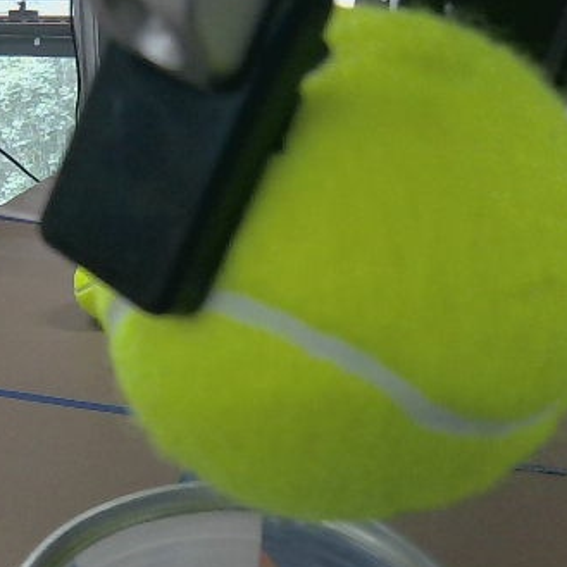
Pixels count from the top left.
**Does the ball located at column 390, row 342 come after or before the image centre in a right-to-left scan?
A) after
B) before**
B) before

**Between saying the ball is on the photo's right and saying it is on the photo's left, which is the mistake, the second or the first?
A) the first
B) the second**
B) the second

